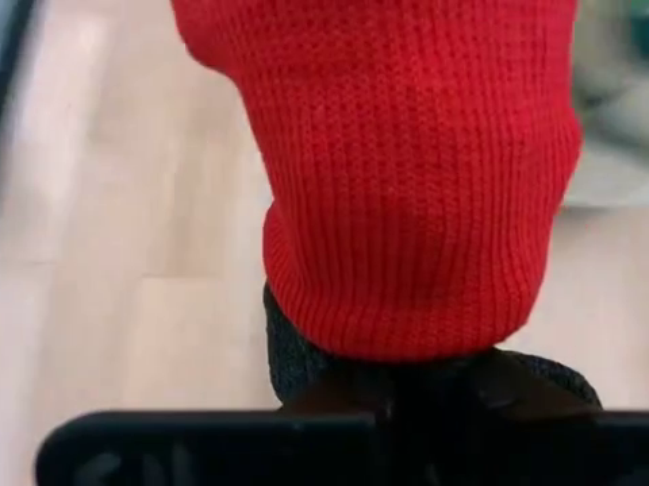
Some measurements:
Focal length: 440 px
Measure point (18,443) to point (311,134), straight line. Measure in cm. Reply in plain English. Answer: The actual distance between point (18,443) and point (311,134) is close to 25.8 centimeters.
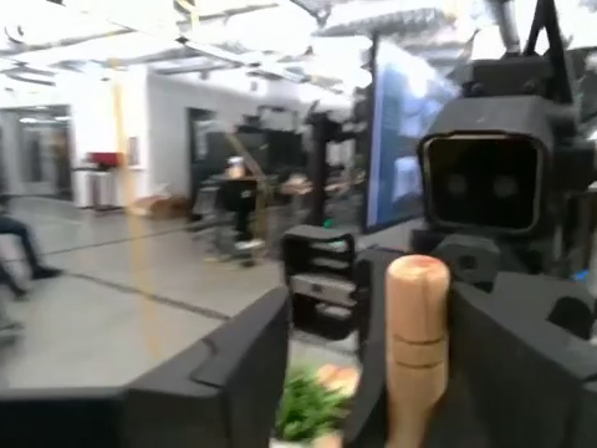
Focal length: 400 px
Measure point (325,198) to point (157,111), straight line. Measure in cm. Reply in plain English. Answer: The actual distance between point (325,198) and point (157,111) is close to 581.7 centimeters.
